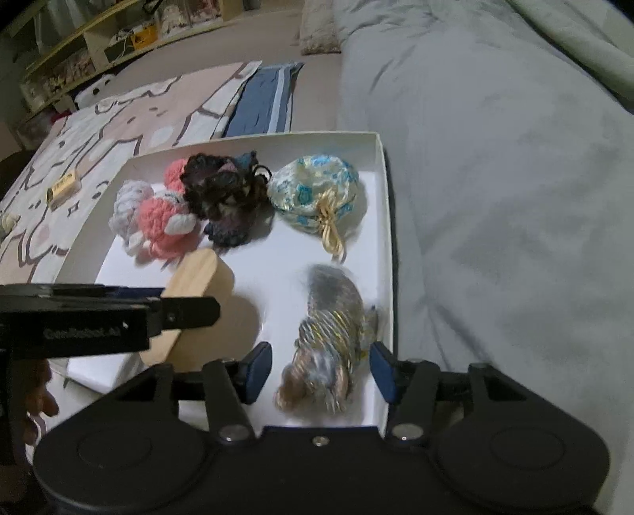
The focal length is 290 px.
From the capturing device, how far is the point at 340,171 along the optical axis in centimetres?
26.2

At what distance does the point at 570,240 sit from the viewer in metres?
0.10

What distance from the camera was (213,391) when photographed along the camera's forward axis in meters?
0.07

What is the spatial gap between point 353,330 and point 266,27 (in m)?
1.05

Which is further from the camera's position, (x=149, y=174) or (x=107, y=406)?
(x=149, y=174)

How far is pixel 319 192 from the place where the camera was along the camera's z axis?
0.25 meters

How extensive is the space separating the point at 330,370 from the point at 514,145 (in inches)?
6.33

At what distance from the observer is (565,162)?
0.12 m

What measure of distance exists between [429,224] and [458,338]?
0.257 ft

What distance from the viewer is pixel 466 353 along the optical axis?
0.372 feet

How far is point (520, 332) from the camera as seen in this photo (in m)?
0.10

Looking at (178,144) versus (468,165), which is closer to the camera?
(468,165)

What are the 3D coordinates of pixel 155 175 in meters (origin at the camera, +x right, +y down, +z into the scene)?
(-0.219, -0.130, 0.322)

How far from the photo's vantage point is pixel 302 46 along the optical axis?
1.868 ft

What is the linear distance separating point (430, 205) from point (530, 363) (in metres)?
0.12

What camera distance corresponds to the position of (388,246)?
0.20 metres

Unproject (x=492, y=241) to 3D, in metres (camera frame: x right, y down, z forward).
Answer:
(0.080, -0.016, 0.123)

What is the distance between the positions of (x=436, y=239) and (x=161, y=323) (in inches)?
5.95

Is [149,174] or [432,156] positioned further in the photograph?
[149,174]

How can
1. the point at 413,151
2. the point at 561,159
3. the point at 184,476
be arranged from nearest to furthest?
the point at 184,476 → the point at 561,159 → the point at 413,151

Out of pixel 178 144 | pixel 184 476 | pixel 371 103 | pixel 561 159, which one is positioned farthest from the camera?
pixel 178 144

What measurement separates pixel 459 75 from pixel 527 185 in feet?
0.50

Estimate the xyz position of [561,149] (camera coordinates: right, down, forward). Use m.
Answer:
(0.141, -0.075, 0.121)
